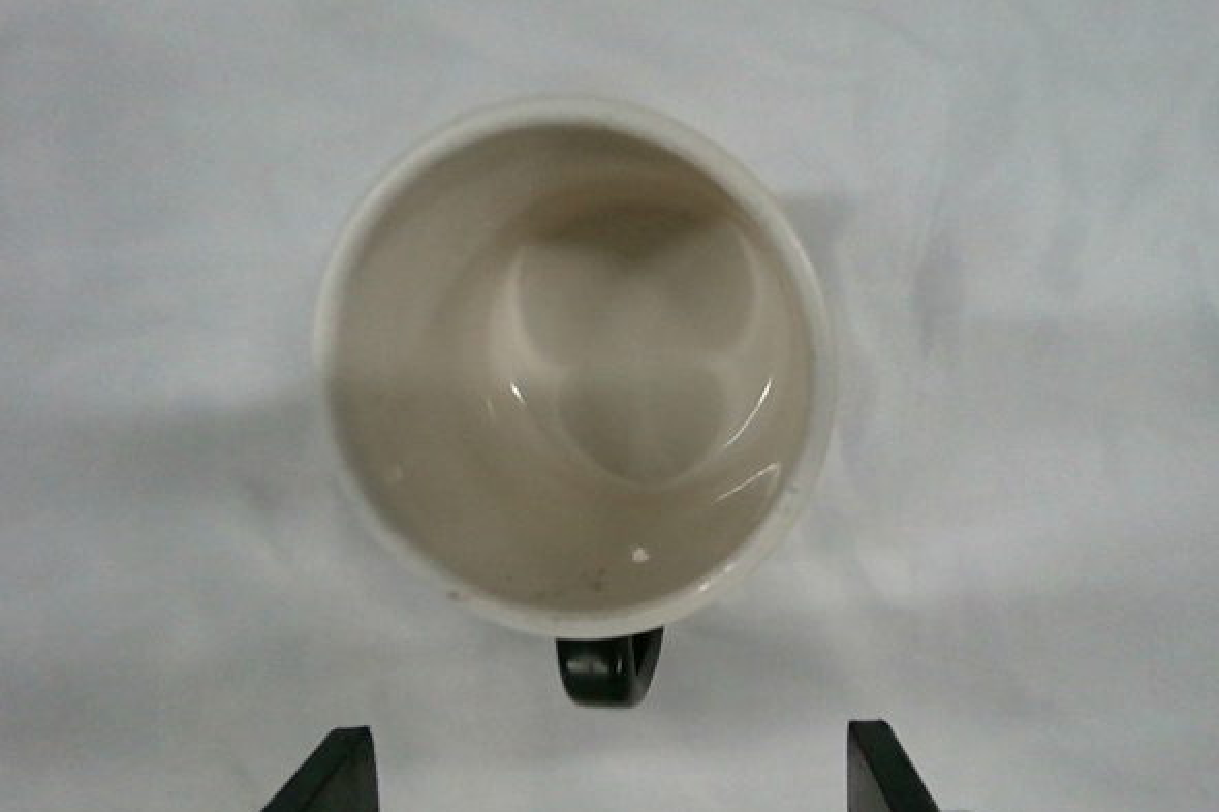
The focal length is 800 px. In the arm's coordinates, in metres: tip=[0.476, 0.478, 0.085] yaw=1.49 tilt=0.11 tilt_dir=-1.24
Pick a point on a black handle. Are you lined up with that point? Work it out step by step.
Black handle: pixel (604, 672)
Spot straight below the gripper: (637, 659)
Gap right in the picture ≈ -0.008 m
Gap up in the picture ≈ -0.003 m
Picture right, in the arm's axes = (cos(yaw), sin(yaw)) = (cos(1.49), sin(1.49)) = (0.081, 0.997)
Picture up, in the arm's axes = (-sin(yaw), cos(yaw)) = (-0.997, 0.081)
Move = gap right × picture right + gap up × picture up = -0.008 × (0.081, 0.997) + (-0.003) × (-0.997, 0.081) = (0.002, -0.008) m
Target = tip + move = (0.476, 0.478) + (0.002, -0.008) = (0.478, 0.470) m
Distance to move = √(0.002² + (-0.008)²) = 0.008 m
Lined up (within 0.02 m)? 0.008 < 0.02, so yes
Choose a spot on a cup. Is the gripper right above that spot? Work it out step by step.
Cup: pixel (575, 366)
Spot straight below the gripper: (637, 659)
Gap right in the picture ≈ -0.018 m
Gap up in the picture ≈ 0.073 m
Picture right, in the arm's axes = (cos(yaw), sin(yaw)) = (cos(1.49), sin(1.49)) = (0.081, 0.997)
Picture up, in the arm's axes = (-sin(yaw), cos(yaw)) = (-0.997, 0.081)
Move = gap right × picture right + gap up × picture up = -0.018 × (0.081, 0.997) + 0.073 × (-0.997, 0.081) = (-0.074, -0.012) m
Target = tip + move = (0.476, 0.478) + (-0.074, -0.012) = (0.402, 0.466) m
Distance to move = √((-0.074)² + (-0.012)²) = 0.075 m
Lined up (within 0.02 m)? 0.075 ≥ 0.02, so no
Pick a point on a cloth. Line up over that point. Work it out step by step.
Cloth: pixel (1040, 164)
Spot straight below the gripper: (637, 659)
Gap right in the picture ≈ 0.103 m
Gap up in the picture ≈ 0.123 m
Picture right, in the arm's axes = (cos(yaw), sin(yaw)) = (cos(1.49), sin(1.49)) = (0.081, 0.997)
Picture up, in the arm's axes = (-sin(yaw), cos(yaw)) = (-0.997, 0.081)
Move = gap right × picture right + gap up × picture up = 0.103 × (0.081, 0.997) + 0.123 × (-0.997, 0.081) = (-0.114, 0.113) m
Target = tip + move = (0.476, 0.478) + (-0.114, 0.113) = (0.362, 0.591) m
Distance to move = √((-0.114)² + 0.113²) = 0.161 m
Lined up to begin with (within 0.02 m)? 0.161 ≥ 0.02, so no
